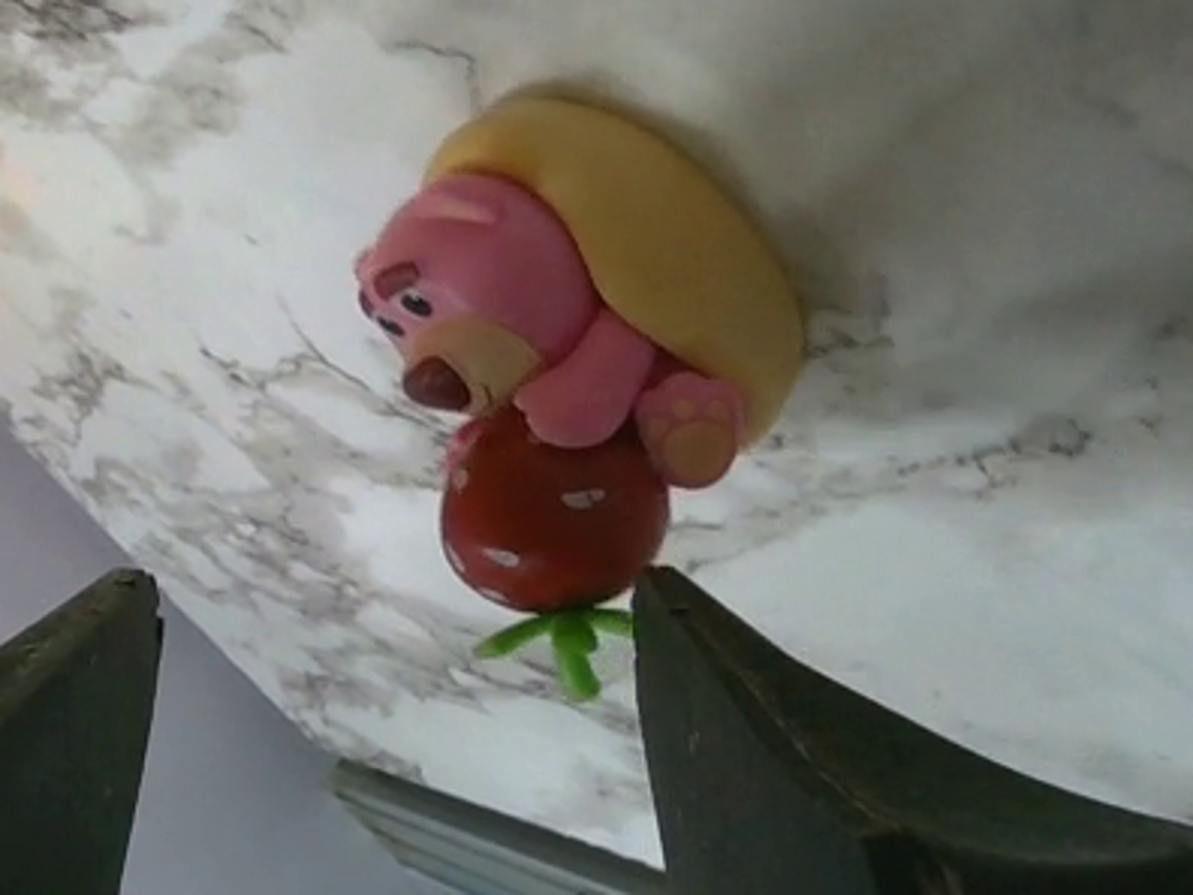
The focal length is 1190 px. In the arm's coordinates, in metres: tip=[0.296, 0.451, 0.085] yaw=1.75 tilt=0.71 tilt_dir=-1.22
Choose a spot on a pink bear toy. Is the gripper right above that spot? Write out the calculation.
Pink bear toy: pixel (477, 281)
Spot straight below the gripper: (449, 534)
Offset right in the image ≈ -0.014 m (measured in the arm's xy plane; from this camera angle, the point appears right of the landing spot)
Offset up in the image ≈ 0.021 m
Image right, in the arm's axes = (cos(yaw), sin(yaw)) = (cos(1.75), sin(1.75)) = (-0.178, 0.984)
Image up, in the arm's axes = (-sin(yaw), cos(yaw)) = (-0.984, -0.178)
Move = offset right × image right + offset up × image up = -0.014 × (-0.178, 0.984) + 0.021 × (-0.984, -0.178) = (-0.018, -0.018) m
New position = tip + move = (0.296, 0.451) + (-0.018, -0.018) = (0.278, 0.433) m
Distance to move = √((-0.018)² + (-0.018)²) = 0.025 m
Lined up (within 0.02 m)? 0.025 ≥ 0.02, so no
